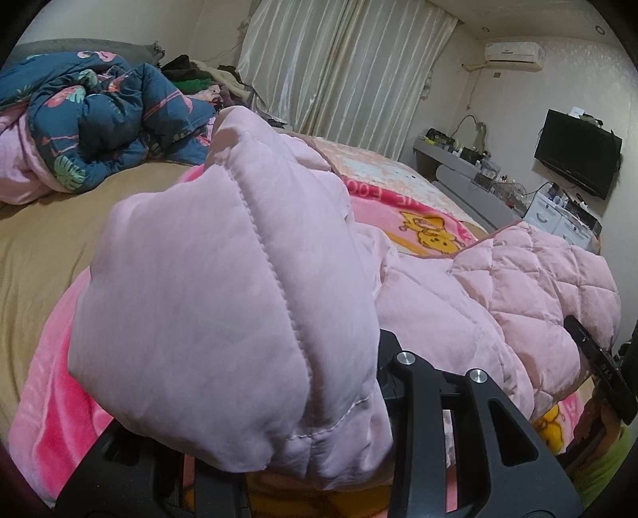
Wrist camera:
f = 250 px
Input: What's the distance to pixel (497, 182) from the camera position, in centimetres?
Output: I'd say 175.1 cm.
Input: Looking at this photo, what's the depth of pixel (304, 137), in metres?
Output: 1.515 m from the camera.
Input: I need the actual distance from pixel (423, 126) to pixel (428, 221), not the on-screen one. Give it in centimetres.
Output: Approximately 259.6 cm.
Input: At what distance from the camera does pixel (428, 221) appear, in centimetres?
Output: 73.1 cm from the camera.
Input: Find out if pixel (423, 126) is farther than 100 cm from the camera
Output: Yes
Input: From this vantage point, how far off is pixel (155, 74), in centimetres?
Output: It's roughly 46.1 cm from the lens.
